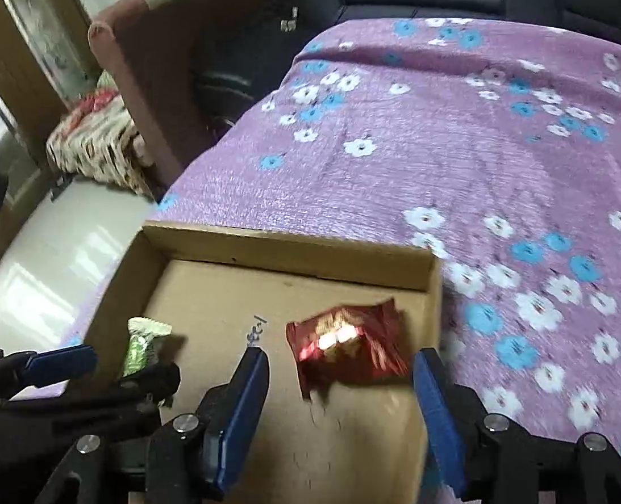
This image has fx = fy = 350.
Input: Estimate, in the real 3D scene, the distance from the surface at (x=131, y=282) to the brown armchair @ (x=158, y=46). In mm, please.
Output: 1050 mm
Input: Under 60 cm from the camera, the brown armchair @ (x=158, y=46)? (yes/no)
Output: no
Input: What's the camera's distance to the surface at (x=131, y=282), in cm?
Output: 22.6 cm
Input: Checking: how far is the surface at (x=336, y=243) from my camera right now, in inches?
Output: 7.3 in
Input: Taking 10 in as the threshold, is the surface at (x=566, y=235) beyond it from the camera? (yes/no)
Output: no
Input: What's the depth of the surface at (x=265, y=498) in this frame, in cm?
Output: 14.5 cm
